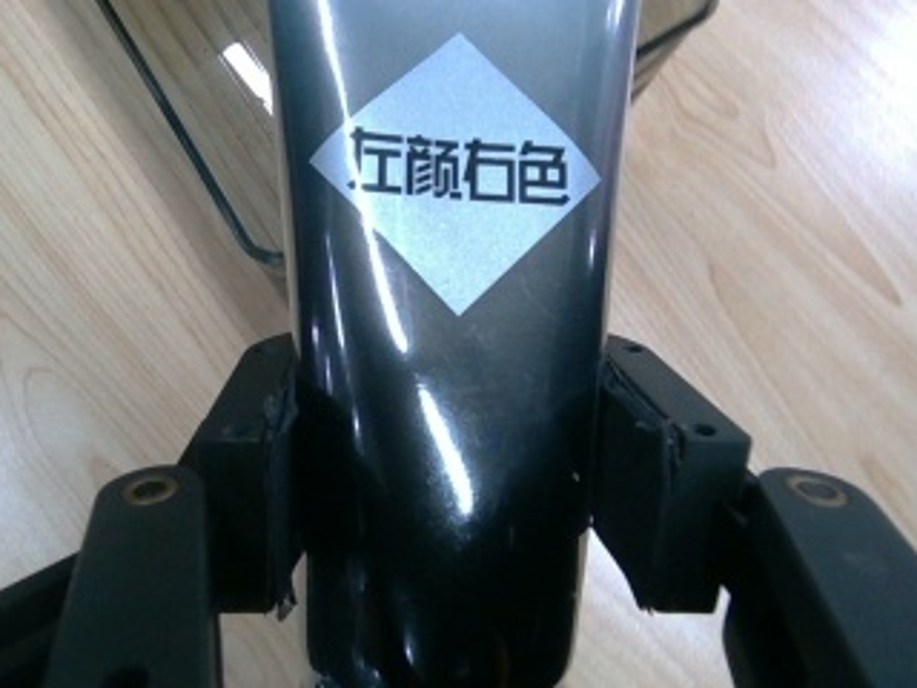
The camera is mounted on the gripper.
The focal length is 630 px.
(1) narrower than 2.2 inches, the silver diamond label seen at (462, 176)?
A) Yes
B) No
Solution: A
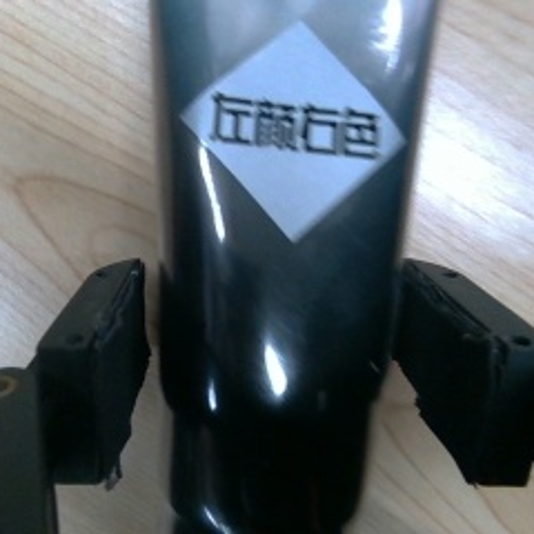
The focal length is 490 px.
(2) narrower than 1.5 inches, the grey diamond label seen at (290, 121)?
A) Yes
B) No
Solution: A
